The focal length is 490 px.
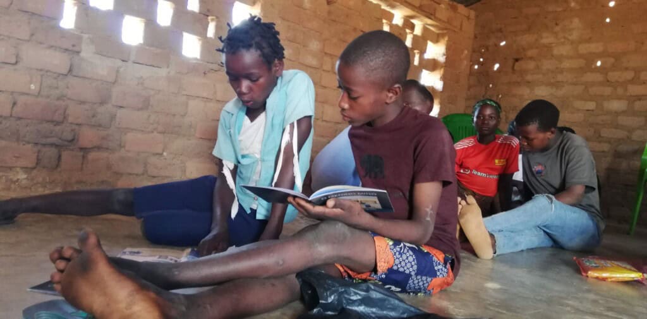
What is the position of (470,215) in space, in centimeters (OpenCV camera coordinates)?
(85, 33, 285)

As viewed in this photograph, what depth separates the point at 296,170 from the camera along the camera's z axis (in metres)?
1.98

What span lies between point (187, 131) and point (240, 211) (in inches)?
73.6

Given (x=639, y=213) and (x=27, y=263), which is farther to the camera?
(x=639, y=213)

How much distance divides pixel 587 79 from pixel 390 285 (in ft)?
17.6

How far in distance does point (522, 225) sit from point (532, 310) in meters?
1.35

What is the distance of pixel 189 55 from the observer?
3801 millimetres

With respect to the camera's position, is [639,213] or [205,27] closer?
[205,27]

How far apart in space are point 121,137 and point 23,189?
683 millimetres

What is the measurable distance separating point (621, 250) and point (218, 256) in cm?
352

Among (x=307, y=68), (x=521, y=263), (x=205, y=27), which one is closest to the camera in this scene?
(x=521, y=263)

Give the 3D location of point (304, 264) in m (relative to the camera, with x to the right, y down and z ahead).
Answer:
(-0.06, 0.31, 1.44)

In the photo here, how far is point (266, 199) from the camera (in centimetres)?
153

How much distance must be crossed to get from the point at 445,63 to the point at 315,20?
2.31 meters

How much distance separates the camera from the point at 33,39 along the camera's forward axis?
3.03 metres

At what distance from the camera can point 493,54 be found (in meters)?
6.65

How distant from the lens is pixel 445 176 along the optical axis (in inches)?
63.9

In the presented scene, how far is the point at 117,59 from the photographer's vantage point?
3.36m

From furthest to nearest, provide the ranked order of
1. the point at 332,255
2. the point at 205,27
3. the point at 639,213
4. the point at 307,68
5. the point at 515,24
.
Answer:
the point at 515,24 > the point at 639,213 > the point at 307,68 > the point at 205,27 > the point at 332,255

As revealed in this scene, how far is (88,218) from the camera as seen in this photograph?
9.34 feet

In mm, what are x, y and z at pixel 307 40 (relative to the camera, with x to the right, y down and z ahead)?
(-149, -1098, 4531)

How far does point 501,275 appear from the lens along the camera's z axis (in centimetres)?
254

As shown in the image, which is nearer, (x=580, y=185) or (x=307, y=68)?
(x=580, y=185)
